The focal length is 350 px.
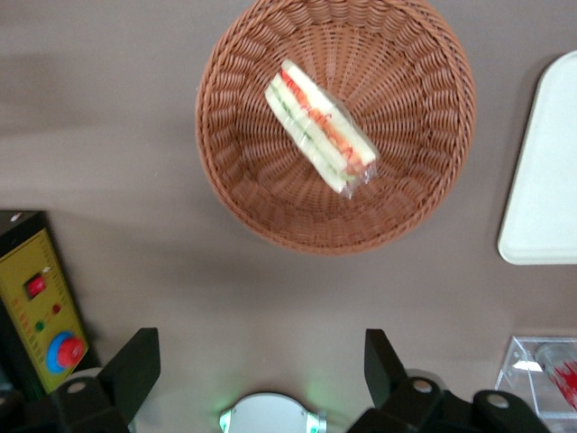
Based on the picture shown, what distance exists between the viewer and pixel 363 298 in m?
0.531

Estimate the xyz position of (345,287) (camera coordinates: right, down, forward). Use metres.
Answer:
(0.082, 0.099, 0.524)

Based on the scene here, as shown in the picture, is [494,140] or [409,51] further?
[494,140]

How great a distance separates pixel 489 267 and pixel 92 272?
58.9 cm

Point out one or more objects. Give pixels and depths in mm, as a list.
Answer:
- brown table [108, 117]: 428 mm
- basket [424, 171]: 409 mm

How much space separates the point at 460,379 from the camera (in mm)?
598

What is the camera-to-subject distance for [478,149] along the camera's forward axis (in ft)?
1.389

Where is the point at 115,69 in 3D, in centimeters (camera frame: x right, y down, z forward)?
(-20.4, -17.6, 40.4)

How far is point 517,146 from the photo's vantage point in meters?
0.420

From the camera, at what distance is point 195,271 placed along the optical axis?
52.3cm

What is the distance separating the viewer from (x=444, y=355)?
57.6 centimetres

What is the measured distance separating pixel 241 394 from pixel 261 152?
0.460m

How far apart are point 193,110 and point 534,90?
0.393 metres

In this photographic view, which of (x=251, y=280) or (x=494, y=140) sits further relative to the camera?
(x=251, y=280)

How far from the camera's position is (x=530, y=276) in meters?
0.500

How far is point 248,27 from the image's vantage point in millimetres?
325

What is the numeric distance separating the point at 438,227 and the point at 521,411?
0.408 metres
